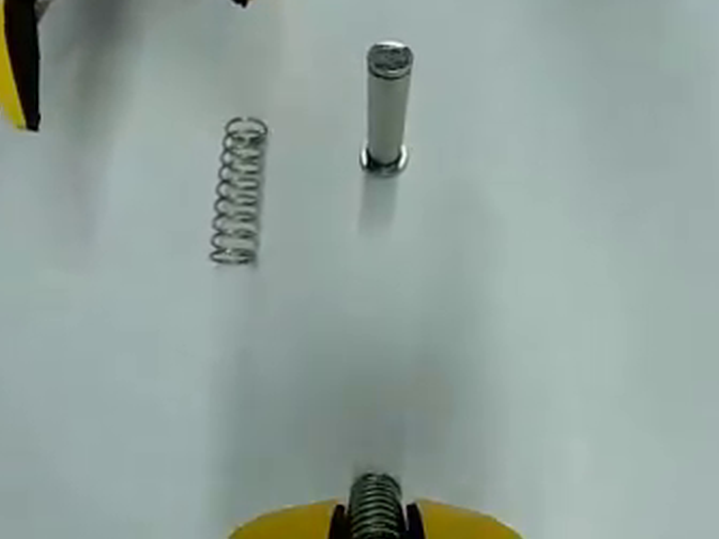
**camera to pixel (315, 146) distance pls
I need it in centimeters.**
~16.1 cm

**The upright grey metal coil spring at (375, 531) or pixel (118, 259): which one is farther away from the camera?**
pixel (118, 259)

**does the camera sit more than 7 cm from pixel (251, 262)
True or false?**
true

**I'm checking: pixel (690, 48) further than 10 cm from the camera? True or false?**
true

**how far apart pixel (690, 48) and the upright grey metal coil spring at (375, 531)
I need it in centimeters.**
~27.6 cm

